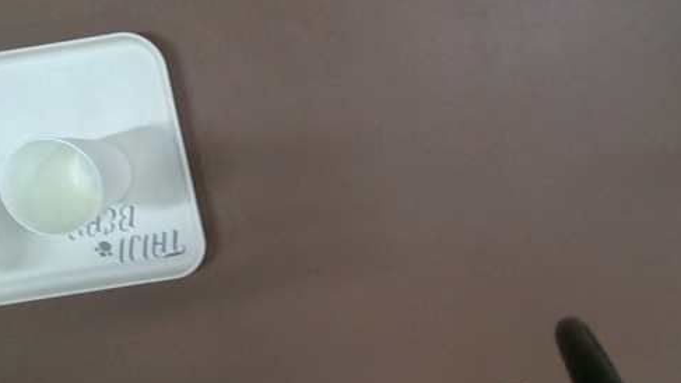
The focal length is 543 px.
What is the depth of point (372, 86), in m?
0.48
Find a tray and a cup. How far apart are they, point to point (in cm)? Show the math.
Tray: at (109, 73), depth ≈ 46.8 cm
Cup: at (54, 182), depth ≈ 46.4 cm
Gap in the image plane ≈ 10.6 cm
Depth gap = 46.8 - 46.4 = 0.4 cm
Total distance = √(gap in the image plane² + depth gap²) = √(10.6² + 0.4²) = 10.6 cm
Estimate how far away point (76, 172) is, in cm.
48.3
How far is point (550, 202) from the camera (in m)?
0.50
